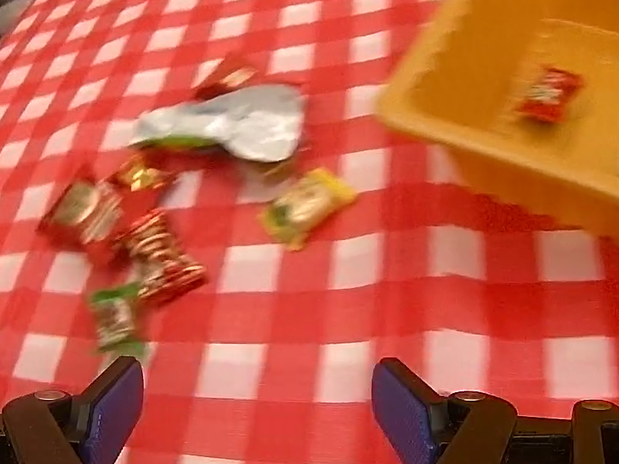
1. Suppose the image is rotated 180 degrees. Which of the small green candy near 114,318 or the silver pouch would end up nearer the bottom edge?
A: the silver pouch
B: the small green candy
A
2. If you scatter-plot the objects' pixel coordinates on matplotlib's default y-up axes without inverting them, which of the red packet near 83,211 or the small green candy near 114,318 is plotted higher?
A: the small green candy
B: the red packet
A
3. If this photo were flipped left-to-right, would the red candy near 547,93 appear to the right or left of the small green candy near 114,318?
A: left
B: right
A
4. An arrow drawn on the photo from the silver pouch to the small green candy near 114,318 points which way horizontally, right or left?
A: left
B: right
A
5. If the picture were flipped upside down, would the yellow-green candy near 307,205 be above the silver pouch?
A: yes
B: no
A
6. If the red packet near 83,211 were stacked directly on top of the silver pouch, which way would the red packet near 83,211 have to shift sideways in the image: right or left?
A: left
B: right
B
